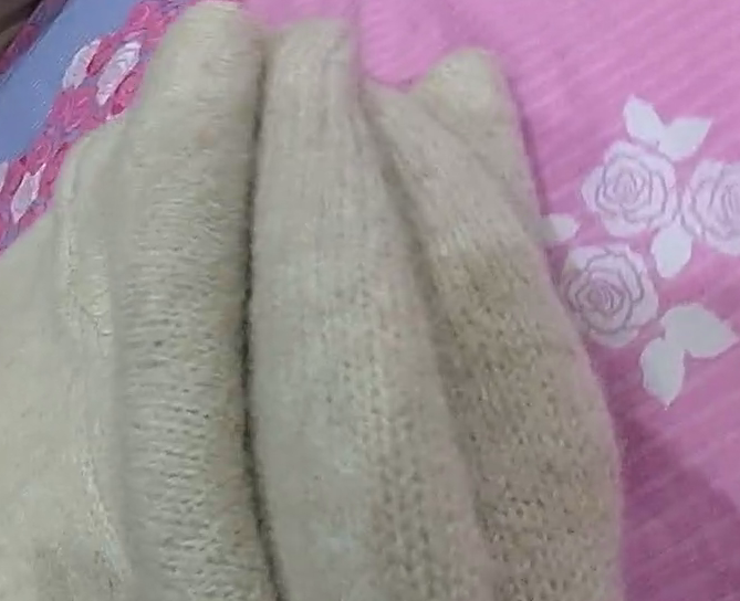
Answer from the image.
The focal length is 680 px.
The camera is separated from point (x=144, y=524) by 3.9 in.
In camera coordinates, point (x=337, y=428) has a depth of 3.6 in.
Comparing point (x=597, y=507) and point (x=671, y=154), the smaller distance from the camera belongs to point (x=597, y=507).
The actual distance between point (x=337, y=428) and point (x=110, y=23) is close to 14.4 in.
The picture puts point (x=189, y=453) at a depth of 4.0 in.
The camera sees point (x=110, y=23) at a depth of 14.4 in.
